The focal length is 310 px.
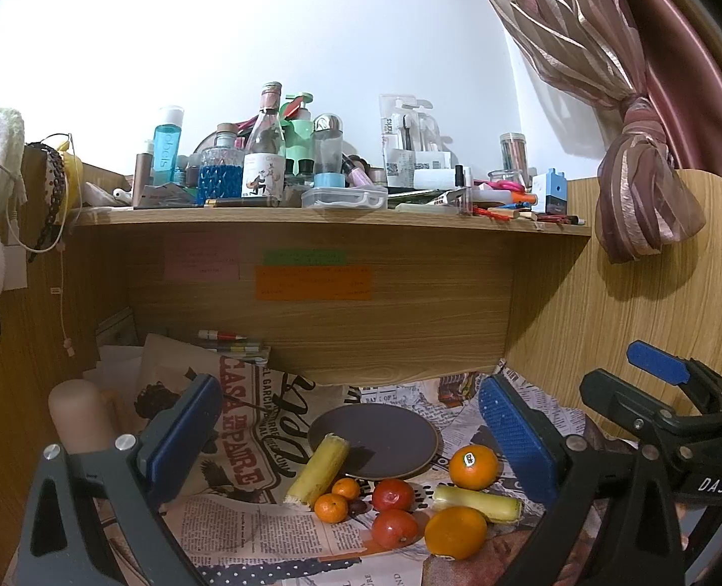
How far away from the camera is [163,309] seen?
19.02 inches

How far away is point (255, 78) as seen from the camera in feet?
1.493

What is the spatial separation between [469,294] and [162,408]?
583 mm

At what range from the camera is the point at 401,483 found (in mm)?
302

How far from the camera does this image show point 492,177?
1.589ft

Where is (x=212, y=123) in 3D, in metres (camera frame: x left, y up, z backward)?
(0.269, 0.311, -0.456)

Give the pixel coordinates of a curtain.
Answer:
(642, 191)

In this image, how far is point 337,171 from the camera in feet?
1.341

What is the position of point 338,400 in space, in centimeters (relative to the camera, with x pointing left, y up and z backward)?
(4.0, -19.6, -53.7)

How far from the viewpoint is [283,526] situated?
0.844 feet

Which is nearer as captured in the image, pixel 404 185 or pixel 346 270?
pixel 404 185

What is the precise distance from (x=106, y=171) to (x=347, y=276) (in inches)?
18.27

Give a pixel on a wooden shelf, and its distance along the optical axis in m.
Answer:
(331,216), 0.310 m

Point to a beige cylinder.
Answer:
(81, 417)

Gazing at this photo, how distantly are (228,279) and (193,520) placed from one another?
390 mm

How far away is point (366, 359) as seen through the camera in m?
0.580

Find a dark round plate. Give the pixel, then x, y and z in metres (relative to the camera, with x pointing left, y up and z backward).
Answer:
[391, 434], at (-0.049, -0.224, -0.451)

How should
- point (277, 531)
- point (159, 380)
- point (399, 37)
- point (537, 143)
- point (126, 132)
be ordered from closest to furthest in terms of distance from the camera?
point (277, 531), point (159, 380), point (126, 132), point (399, 37), point (537, 143)

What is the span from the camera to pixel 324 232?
1.715ft

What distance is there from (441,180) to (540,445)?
358 millimetres
